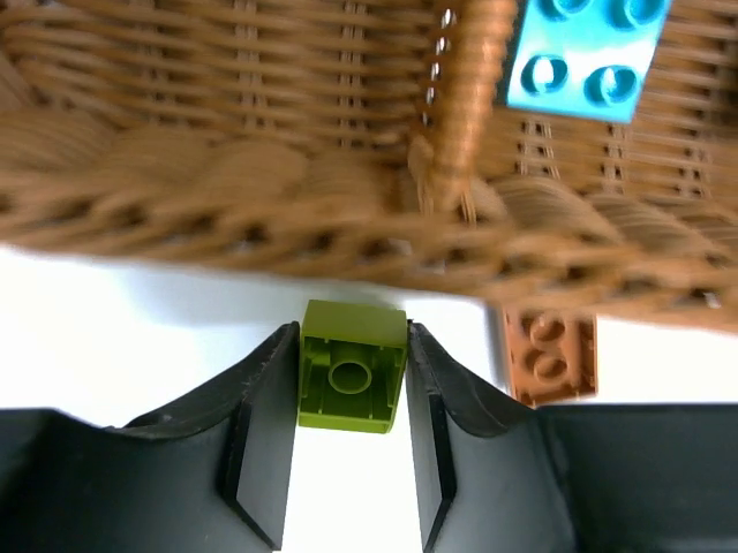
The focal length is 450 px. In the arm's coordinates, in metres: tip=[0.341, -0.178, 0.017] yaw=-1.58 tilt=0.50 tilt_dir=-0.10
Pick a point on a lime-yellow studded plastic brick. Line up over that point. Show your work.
Lime-yellow studded plastic brick: pixel (352, 345)
Spot straight below the gripper: (352, 333)
Error right in the picture ≈ 0.000 m
Error up in the picture ≈ 0.004 m
Picture right, in the arm's axes = (cos(yaw), sin(yaw)) = (cos(-1.58), sin(-1.58)) = (-0.009, -1.000)
Picture up, in the arm's axes = (-sin(yaw), cos(yaw)) = (1.000, -0.009)
Move = error right · picture right + error up · picture up = 0.000 · (-0.009, -1.000) + 0.004 · (1.000, -0.009) = (0.004, 0.000) m
Goal = tip + move = (0.341, -0.178) + (0.004, 0.000) = (0.345, -0.178) m
Length of the move = √(0.004² + 0.000²) = 0.004 m
Lined up before moving (within 0.02 m)? 0.004 < 0.02, so yes
